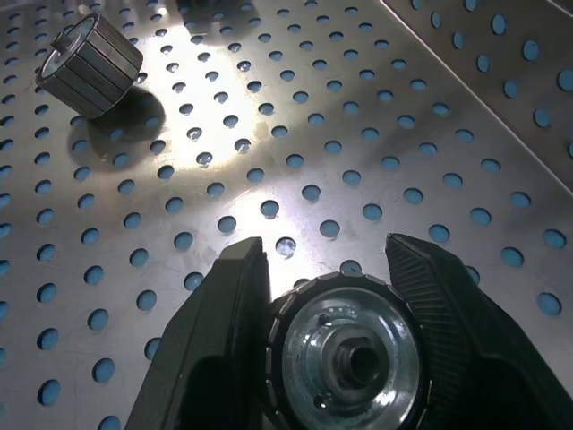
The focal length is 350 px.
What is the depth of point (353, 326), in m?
0.08
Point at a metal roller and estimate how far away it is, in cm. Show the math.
Pixel: (92, 66)
Edges: (62, 102), (117, 29)
Span in pixels = sqrt((117 - 62)**2 + (102 - 29)**2) = 91 px
Actual span ~ 3.6 cm
Depth = focal length * actual span / span in pixels = 350 * 3.6 / 91 = 13.8 cm
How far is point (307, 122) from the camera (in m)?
0.14
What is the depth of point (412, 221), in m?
0.11
